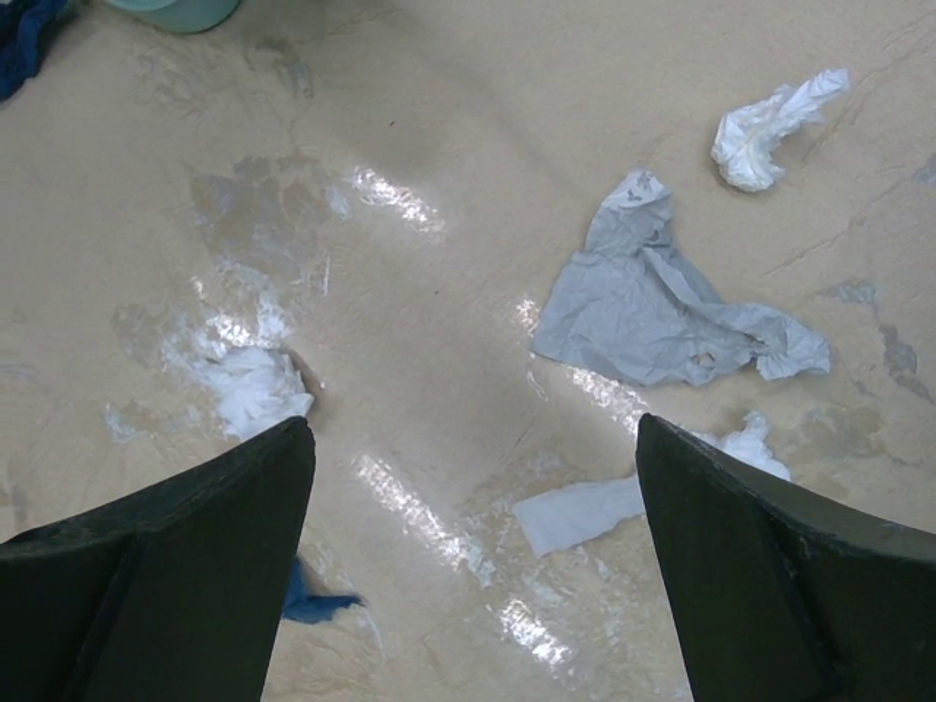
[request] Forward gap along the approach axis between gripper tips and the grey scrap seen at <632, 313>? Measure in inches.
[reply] 4.6
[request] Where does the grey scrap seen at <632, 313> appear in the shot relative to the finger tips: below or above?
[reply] above
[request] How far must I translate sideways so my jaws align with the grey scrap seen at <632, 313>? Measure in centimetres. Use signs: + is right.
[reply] 7.6
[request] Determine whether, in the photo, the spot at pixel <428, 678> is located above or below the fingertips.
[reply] below
